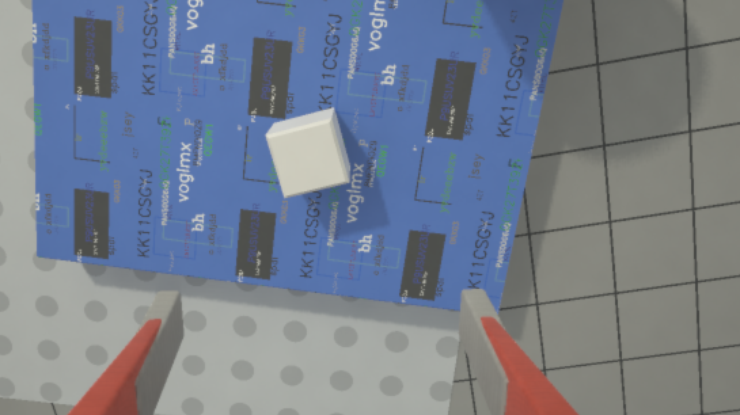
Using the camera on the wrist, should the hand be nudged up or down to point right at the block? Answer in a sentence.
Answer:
Pointing the TCP at the block means moving it in the image up.
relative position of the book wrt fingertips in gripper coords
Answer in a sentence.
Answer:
Relative to the gripper's fingertips, the book is positioned 0.028 m to the left, 0.050 m up and 0.135 m forward.
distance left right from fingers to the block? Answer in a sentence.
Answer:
The arm's lateral step to align the jaws with the block is 0.005 m to the left.
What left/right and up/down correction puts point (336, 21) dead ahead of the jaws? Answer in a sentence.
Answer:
To point right at point (336, 21), I need to shift 0.007 m to the right and 0.064 m up.
